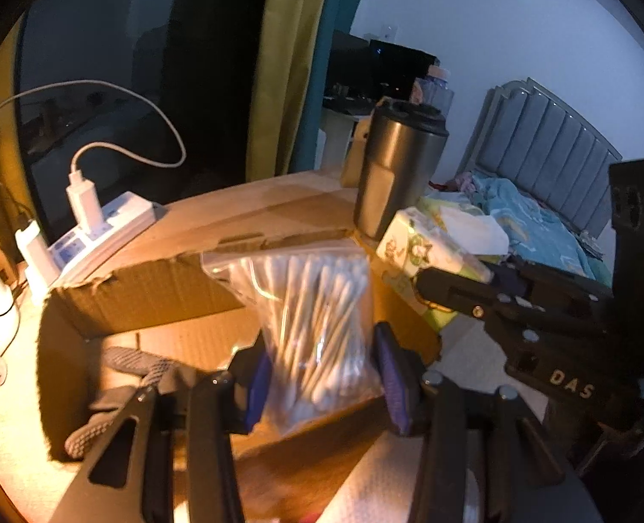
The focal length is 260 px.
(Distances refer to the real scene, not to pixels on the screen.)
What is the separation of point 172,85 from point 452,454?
2.716 ft

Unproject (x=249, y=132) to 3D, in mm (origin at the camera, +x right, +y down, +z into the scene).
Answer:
(-227, -400, 724)

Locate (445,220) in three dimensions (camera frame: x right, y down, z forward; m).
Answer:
(0.146, -0.049, 0.284)

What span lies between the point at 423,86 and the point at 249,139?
0.595 metres

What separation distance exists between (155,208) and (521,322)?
1.290 ft

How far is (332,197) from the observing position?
387 mm

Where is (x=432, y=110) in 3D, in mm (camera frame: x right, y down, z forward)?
(122, -167, 237)

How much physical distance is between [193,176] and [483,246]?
80.6 cm

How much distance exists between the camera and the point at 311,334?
0.097 m

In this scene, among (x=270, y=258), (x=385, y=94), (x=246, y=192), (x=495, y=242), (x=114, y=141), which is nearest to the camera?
(x=270, y=258)

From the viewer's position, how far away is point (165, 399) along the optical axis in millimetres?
66

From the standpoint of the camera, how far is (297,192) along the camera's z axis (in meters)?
0.382

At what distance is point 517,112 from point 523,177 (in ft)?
1.640

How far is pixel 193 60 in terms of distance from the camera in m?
0.508

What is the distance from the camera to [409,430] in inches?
2.48

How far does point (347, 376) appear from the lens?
0.095m

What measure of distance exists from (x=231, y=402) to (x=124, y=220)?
0.282m

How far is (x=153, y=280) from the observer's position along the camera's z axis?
0.522ft

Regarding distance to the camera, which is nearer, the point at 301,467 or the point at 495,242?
the point at 301,467

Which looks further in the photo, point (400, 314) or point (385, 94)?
point (385, 94)

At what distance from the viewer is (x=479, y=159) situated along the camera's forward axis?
156.5 centimetres

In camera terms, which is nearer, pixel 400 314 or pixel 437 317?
pixel 437 317

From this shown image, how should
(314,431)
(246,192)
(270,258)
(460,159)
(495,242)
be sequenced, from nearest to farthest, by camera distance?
1. (270,258)
2. (314,431)
3. (495,242)
4. (246,192)
5. (460,159)
